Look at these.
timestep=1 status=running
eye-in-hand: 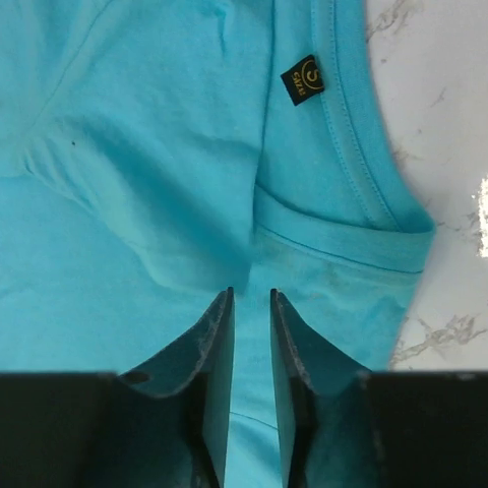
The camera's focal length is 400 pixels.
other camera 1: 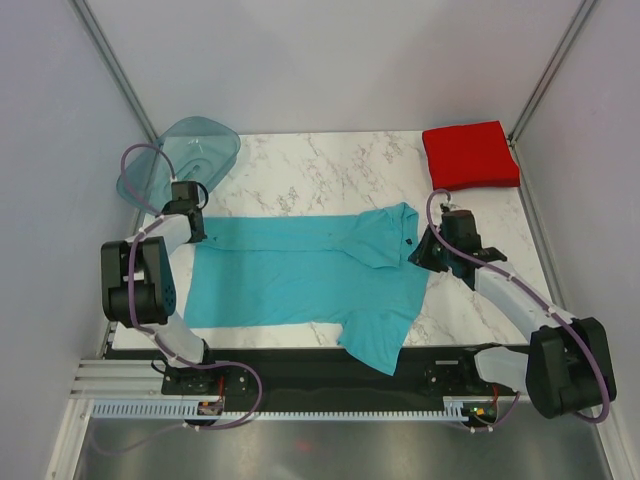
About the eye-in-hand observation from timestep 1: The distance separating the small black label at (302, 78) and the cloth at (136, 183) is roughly 4 in.
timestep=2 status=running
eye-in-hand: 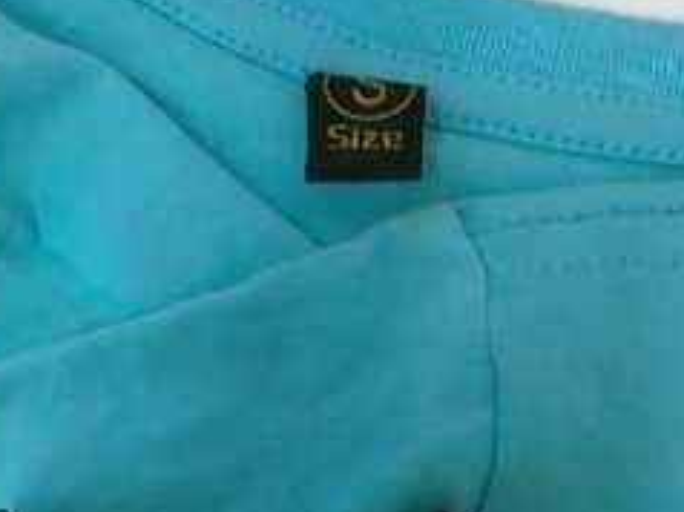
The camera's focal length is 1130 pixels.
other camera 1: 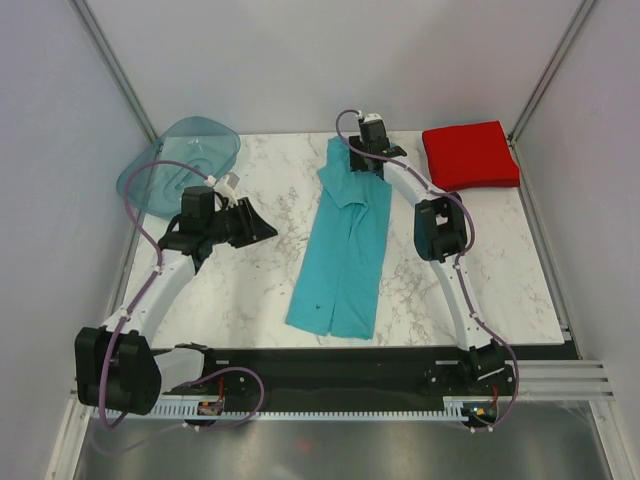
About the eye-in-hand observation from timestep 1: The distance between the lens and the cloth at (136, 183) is 9 in.
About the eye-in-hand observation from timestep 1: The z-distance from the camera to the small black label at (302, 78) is 7 in.
